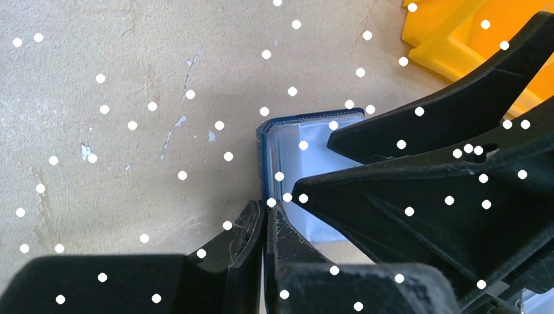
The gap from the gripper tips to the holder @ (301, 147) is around 7.1 centimeters.
